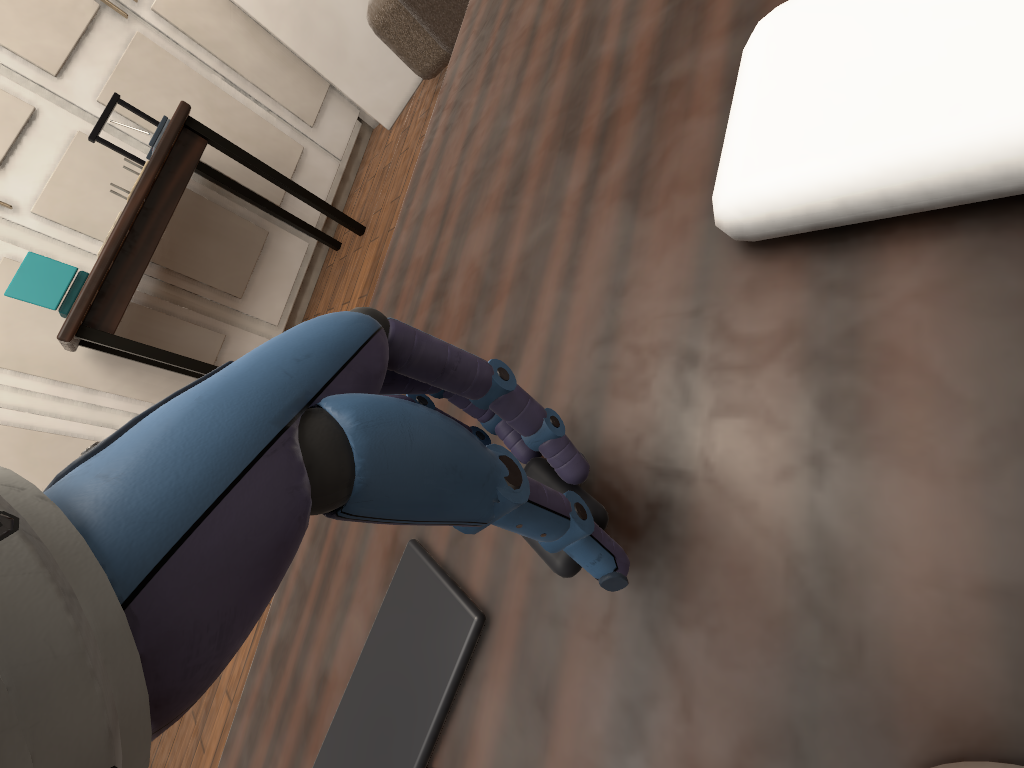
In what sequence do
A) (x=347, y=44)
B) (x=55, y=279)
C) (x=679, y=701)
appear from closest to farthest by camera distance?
(x=679, y=701) → (x=55, y=279) → (x=347, y=44)

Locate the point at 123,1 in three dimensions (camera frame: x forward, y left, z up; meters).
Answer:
(1.815, 1.715, 1.689)

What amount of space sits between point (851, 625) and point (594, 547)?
8.3 cm

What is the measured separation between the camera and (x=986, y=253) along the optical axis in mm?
139

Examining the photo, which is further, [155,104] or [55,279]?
[155,104]

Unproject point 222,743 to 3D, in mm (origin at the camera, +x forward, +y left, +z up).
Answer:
(1356, 955, -1185)

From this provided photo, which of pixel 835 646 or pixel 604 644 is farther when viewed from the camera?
pixel 604 644

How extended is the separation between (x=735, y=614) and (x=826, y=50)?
22.5cm

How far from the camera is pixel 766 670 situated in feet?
0.468

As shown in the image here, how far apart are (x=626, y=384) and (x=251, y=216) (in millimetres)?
2543

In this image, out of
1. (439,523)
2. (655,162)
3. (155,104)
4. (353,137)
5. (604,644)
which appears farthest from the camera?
(353,137)

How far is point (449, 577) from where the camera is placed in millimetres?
256

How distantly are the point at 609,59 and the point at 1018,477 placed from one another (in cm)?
36.1

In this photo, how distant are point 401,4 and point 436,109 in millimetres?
1575

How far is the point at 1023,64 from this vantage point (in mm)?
121

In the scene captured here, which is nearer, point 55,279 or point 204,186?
point 55,279

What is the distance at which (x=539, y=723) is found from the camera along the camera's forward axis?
0.628 feet

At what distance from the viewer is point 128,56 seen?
5.941ft

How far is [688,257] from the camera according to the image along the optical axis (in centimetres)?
21.8

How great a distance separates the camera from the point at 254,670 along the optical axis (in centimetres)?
40.1

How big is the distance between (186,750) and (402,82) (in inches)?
124.71

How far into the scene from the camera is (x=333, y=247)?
2306mm

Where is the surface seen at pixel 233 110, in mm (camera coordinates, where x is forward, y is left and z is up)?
(2085, 1412, 1387)
